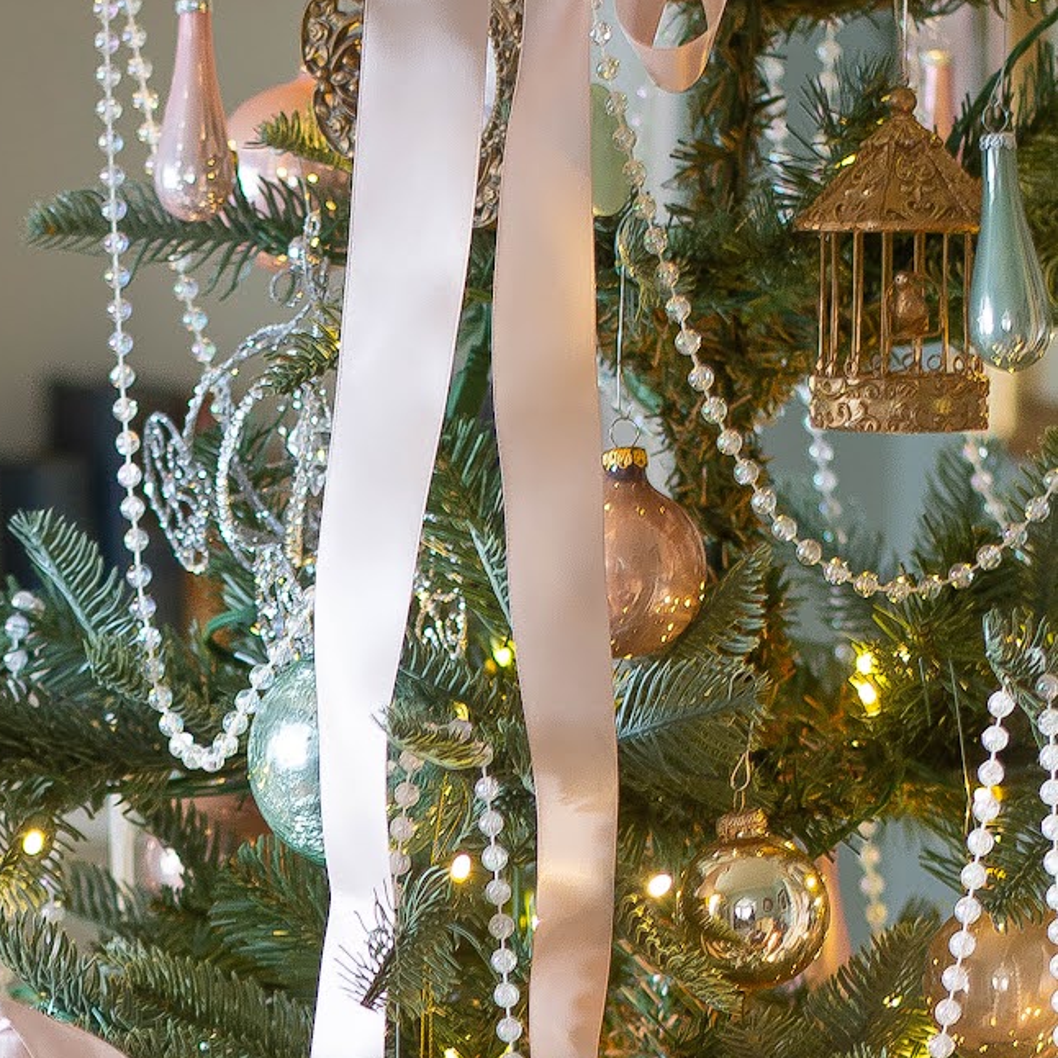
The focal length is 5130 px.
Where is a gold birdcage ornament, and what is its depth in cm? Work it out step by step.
Position in the image: (895, 287)
Endpoints: (895, 92), (898, 434)
Apparent size = √((898 − 895)² + (434 − 92)²) = 342 px
True size ≈ 9.2 cm
Distance = focal length × true size / apparent size = 5130 × 9.2 / 342 = 138.0 cm
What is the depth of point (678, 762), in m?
1.353
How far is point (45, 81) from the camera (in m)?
2.926
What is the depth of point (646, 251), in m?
1.392
